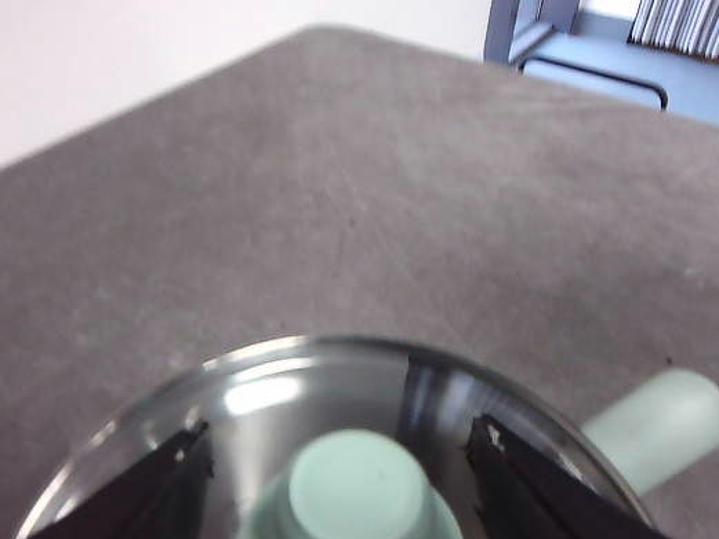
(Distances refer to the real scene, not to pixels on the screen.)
### How far are the spot at pixel <102, 3> and the spot at pixel <690, 280> from each other? Roughly is fine.
536 millimetres

### How far are the spot at pixel <327, 448> and the spot at pixel <302, 277> from each other? Roughly is fine.
324 millimetres

### How far are the spot at pixel <200, 133> and the spot at pixel <576, 195> from each other? Roughly is fine.
347 millimetres

